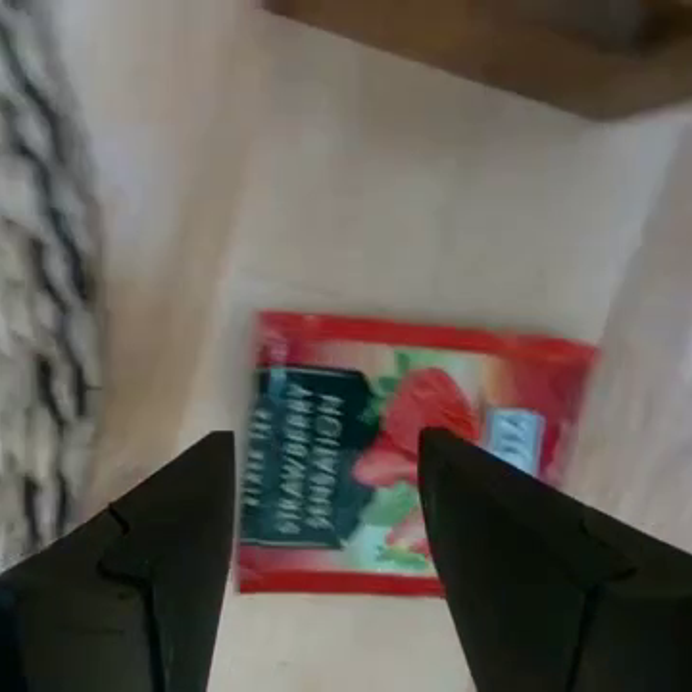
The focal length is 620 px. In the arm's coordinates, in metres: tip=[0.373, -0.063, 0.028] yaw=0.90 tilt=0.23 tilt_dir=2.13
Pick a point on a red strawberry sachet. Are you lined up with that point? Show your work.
Red strawberry sachet: pixel (368, 381)
Going straight down, the gripper lands at: (311, 421)
Error right in the picture ≈ 0.013 m
Error up in the picture ≈ 0.009 m
Picture right, in the arm's axes = (cos(yaw), sin(yaw)) = (cos(0.90), sin(0.90)) = (0.622, 0.783)
Picture up, in the arm's axes = (-sin(yaw), cos(yaw)) = (-0.783, 0.622)
Move = error right × picture right + error up × picture up = 0.013 × (0.622, 0.783) + 0.009 × (-0.783, 0.622) = (0.001, 0.016) m
Target = tip + move = (0.373, -0.063) + (0.001, 0.016) = (0.374, -0.047) m
Distance to move = √(0.001² + 0.016²) = 0.016 m
Lined up (within 0.02 m)? 0.016 < 0.02, so yes
